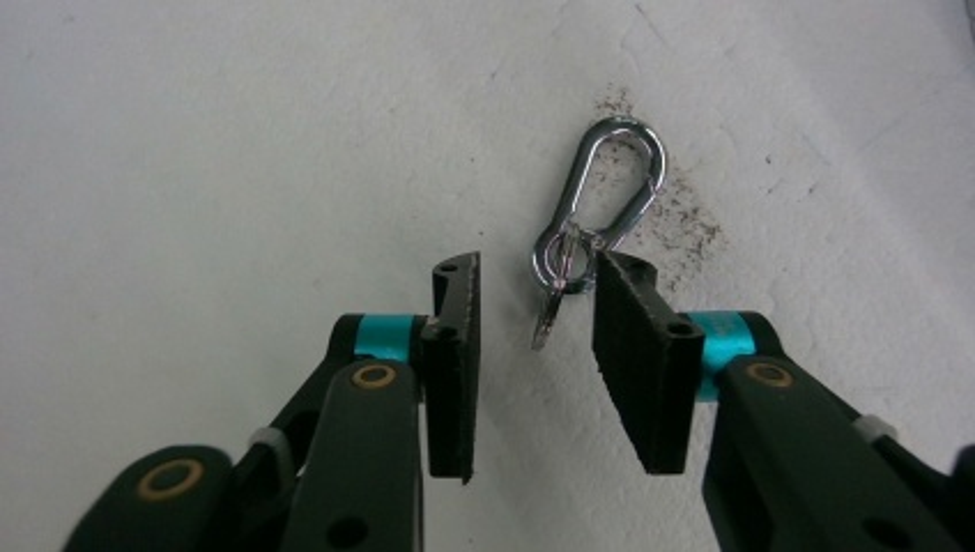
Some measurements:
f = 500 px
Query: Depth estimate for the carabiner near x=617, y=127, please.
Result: That's 0.128 meters.
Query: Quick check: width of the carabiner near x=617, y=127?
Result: I'd estimate 0.020 meters.
